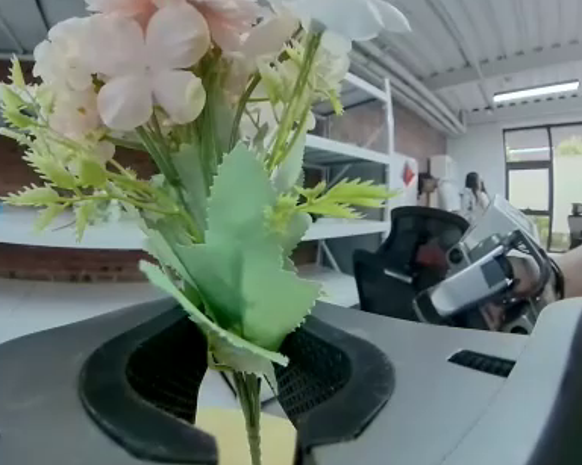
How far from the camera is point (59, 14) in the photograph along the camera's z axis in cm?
32.2

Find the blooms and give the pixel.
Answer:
(175, 23)

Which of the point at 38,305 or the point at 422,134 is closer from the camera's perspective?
the point at 38,305

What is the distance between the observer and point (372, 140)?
61.96 inches

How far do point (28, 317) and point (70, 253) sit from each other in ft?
1.502

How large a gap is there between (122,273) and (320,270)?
141.5 cm

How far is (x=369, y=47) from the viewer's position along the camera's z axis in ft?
5.342

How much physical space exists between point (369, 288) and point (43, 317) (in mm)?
1269

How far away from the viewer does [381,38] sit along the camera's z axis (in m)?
1.949

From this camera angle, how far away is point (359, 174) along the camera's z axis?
5.623 feet

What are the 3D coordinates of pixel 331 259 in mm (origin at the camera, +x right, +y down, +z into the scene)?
(326, 223, 1950)

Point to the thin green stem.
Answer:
[249,430]

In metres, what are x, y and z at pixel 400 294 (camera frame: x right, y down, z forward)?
(0.322, 0.185, 0.687)

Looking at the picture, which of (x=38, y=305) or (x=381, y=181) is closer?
(x=38, y=305)

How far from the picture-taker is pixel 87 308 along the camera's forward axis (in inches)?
30.72

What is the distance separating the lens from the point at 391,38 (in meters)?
1.940

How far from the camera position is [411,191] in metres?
1.811

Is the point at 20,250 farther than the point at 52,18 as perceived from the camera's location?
Yes

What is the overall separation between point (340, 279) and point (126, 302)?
4.536 ft
